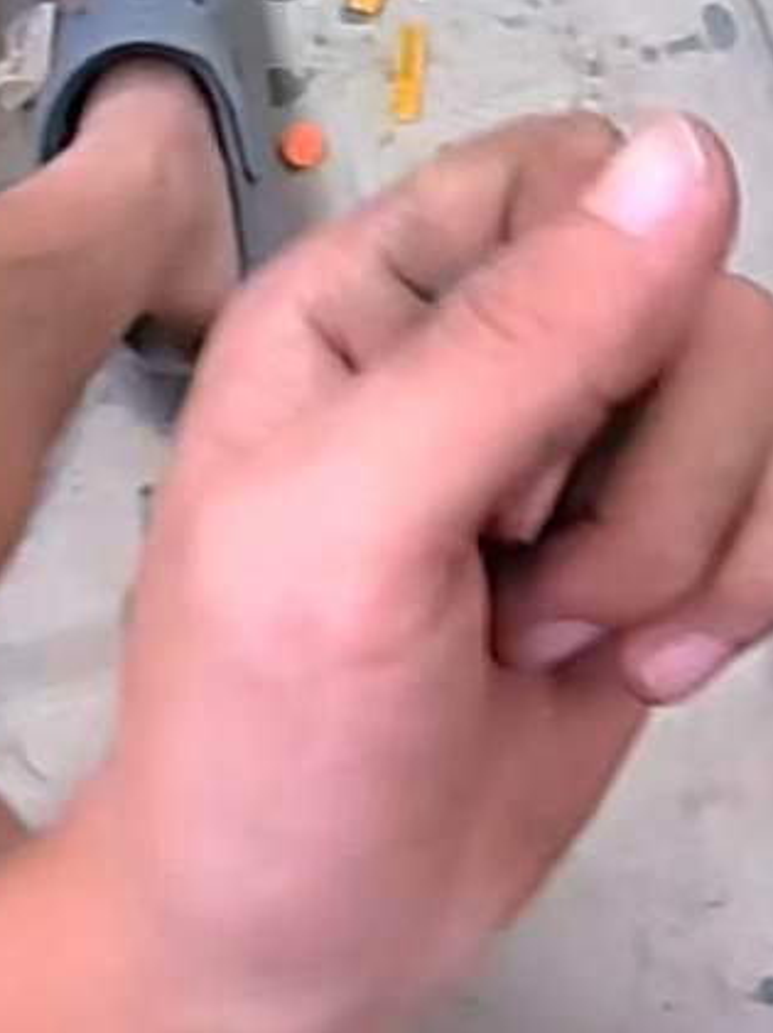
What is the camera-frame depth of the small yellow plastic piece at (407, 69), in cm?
68.2
